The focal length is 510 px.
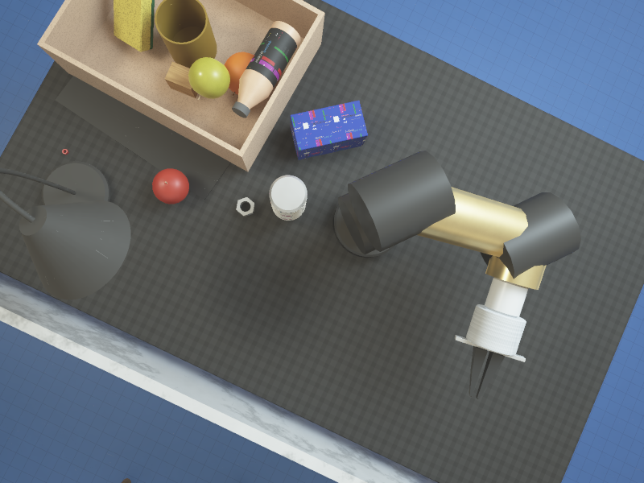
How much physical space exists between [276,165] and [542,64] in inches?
53.13

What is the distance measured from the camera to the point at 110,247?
0.66 m

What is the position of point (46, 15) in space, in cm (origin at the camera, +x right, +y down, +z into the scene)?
(-96.6, -79.1, 177.7)

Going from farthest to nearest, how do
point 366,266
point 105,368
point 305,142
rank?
point 366,266
point 305,142
point 105,368

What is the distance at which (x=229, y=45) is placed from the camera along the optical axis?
39.76 inches

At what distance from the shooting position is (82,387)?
168.8 centimetres

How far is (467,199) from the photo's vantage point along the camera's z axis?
2.284ft

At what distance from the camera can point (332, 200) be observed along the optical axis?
100.1 centimetres

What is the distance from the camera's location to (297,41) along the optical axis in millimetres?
912

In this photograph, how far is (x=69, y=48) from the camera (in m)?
0.94

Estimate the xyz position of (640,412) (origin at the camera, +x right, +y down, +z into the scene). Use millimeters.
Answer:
(1124, 604, 1791)

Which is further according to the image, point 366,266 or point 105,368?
point 366,266

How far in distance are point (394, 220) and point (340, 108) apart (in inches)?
14.53

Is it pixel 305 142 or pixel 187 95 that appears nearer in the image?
pixel 305 142

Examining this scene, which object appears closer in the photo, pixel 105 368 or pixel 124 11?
pixel 105 368

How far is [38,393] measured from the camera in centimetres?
167.9

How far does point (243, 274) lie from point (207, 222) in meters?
0.12

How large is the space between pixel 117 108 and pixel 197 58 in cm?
18.8

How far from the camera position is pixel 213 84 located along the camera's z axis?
88.9 centimetres

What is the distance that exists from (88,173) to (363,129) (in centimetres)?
52.4

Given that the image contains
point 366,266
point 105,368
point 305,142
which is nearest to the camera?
point 105,368

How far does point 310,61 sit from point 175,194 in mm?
376

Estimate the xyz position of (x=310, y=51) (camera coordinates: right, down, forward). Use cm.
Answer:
(-2.2, -35.9, 96.2)
